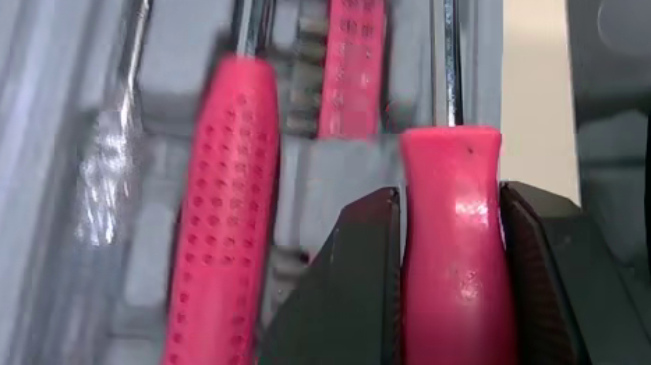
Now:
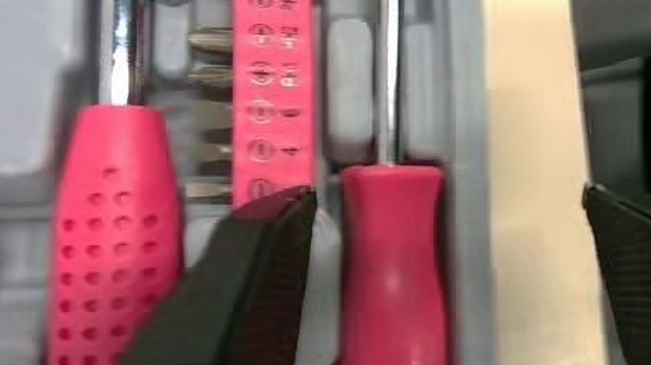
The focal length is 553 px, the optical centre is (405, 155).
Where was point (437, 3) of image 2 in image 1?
[470, 17]
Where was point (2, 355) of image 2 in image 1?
[148, 217]
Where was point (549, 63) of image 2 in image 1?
[548, 76]
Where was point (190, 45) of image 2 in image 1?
[297, 28]
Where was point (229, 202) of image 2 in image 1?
[312, 135]
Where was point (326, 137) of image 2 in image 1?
[384, 100]
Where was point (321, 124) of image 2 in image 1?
[381, 91]
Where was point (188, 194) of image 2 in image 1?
[286, 125]
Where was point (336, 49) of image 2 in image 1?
[397, 42]
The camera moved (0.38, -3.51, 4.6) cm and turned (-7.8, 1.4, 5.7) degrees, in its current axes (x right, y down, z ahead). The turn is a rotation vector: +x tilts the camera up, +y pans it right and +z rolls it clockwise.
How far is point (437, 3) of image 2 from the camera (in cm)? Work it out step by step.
Match in image 1: (470, 17)
Lens distortion: small
Without the rotation = (470, 17) rotated by (7.8, -1.4, -5.7) degrees = (441, -71)
Parallax in y = -71 - 3 = -74 px
Pixels from centre = -71 - 155 = -226 px
Depth = (focal length * move down - pixels from centre * move ahead) / parallax = (553 * (-3.51) - (-226) * 4.6) / (-74) = (-1941.03 - (-1039.6)) / (-74) = -901.43 / (-74) = 12.2 cm
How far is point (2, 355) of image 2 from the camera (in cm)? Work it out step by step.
Match in image 1: (148, 217)
Lens distortion: small
Without the rotation = (148, 217) rotated by (7.8, -1.4, -5.7) degrees = (138, 168)
Parallax in y = 168 - 355 = -187 px
Pixels from centre = 168 - 155 = 13 px
Depth = (focal length * move down - pixels from centre * move ahead) / parallax = (553 * (-3.51) - 13 * 4.6) / (-187) = (-1941.03 - 59.8) / (-187) = -2000.83 / (-187) = 10.7 cm
